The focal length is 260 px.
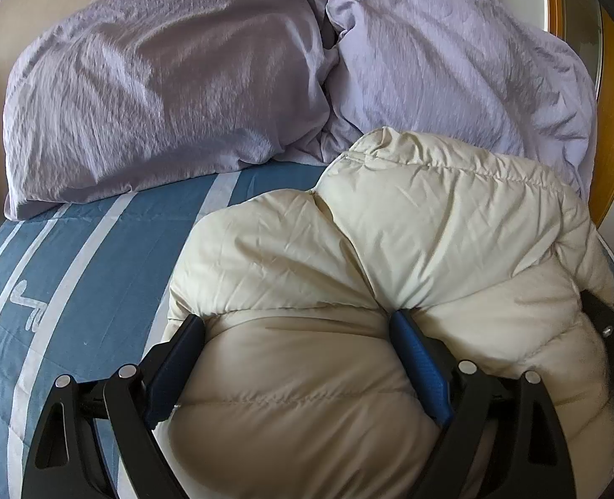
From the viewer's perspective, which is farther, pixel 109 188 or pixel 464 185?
pixel 109 188

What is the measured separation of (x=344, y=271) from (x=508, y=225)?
2.86 inches

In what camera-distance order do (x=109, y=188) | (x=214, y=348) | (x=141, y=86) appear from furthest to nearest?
(x=109, y=188) → (x=141, y=86) → (x=214, y=348)

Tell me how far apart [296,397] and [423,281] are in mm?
64

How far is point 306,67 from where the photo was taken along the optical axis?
9.53 inches

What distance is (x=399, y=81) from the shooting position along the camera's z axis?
223mm

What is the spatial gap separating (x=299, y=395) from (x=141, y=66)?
306mm

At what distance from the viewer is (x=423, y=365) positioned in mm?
76

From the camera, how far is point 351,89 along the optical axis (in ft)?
0.83

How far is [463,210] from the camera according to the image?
0.285 ft

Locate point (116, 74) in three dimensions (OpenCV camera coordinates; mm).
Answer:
(-206, -191, 174)

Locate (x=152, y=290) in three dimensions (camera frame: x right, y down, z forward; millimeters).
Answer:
(-116, 31, 168)

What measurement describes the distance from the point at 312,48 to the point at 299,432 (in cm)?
32.9

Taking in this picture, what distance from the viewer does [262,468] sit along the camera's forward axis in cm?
5.4

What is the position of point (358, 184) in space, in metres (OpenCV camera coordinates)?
(0.021, -0.026, 0.101)

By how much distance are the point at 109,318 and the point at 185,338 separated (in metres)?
0.12

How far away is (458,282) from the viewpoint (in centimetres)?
9.3

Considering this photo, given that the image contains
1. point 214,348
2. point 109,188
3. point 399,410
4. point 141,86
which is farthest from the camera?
point 109,188

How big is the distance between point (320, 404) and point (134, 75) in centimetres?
31.4

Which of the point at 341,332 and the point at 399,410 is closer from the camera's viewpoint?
the point at 399,410

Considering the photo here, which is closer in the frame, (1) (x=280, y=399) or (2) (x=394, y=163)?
(1) (x=280, y=399)

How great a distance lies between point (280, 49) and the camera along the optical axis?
228 mm

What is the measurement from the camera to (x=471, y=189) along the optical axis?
0.09 meters
